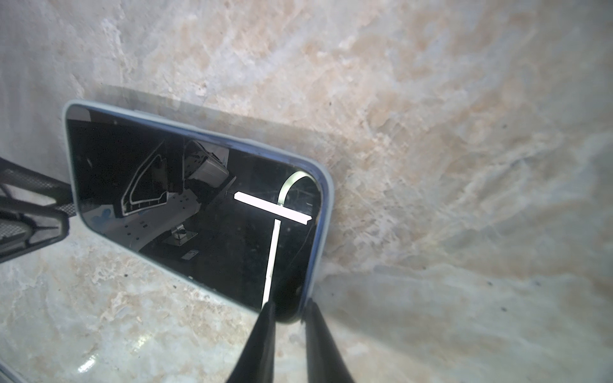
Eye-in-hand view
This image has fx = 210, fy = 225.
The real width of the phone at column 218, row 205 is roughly 3.1 in.
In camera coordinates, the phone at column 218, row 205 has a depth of 4.2 in.
